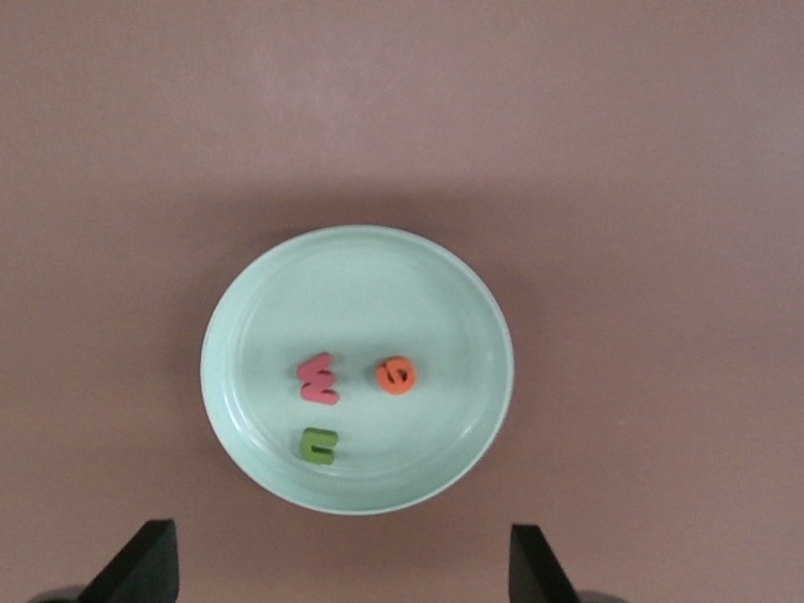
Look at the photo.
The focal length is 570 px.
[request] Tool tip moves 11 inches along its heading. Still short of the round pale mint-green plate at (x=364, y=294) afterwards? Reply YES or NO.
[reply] NO
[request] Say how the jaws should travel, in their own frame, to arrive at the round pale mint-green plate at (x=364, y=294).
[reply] left 0.1 inches, up 2.3 inches, forward 8.3 inches
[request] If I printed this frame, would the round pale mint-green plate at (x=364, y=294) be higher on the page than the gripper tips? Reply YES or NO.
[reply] YES
